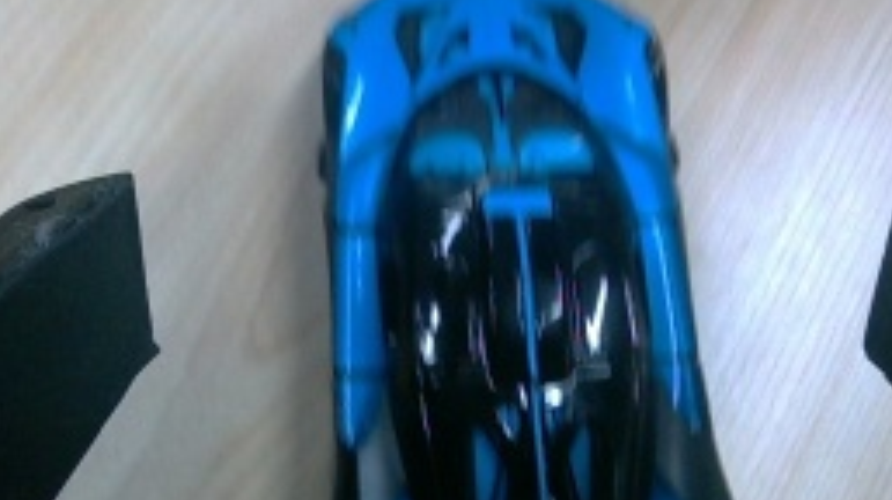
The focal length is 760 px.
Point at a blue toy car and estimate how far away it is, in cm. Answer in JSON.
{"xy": [532, 477], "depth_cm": 11.4}
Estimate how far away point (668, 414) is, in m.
0.121
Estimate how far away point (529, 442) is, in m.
0.116
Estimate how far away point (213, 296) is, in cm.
15.3
